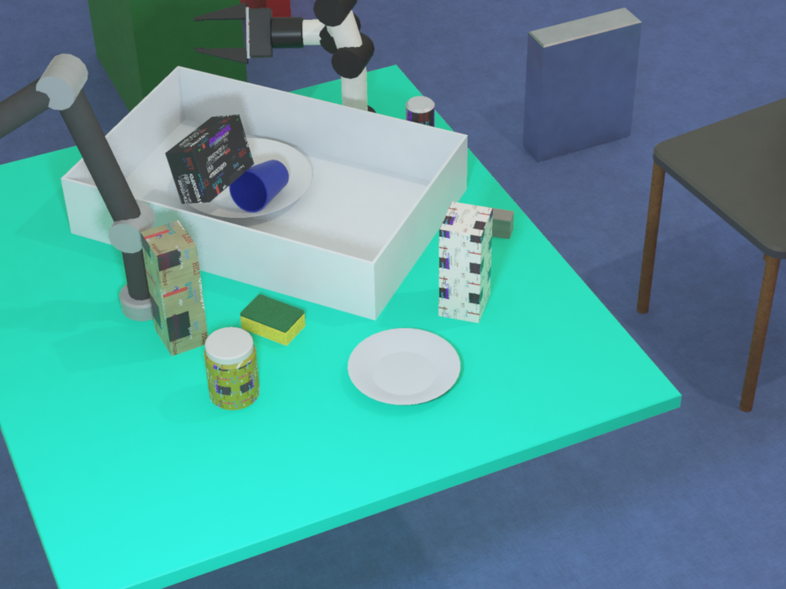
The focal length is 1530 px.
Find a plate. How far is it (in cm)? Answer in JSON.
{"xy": [404, 366], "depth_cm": 245.6}
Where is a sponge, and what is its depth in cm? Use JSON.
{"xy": [272, 319], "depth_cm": 250.2}
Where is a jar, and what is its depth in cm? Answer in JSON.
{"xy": [232, 369], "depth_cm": 232.7}
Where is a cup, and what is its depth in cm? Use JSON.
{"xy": [259, 185], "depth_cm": 280.8}
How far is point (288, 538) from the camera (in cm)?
221.1
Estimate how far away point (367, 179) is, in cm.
284.8
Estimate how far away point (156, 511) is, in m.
2.23
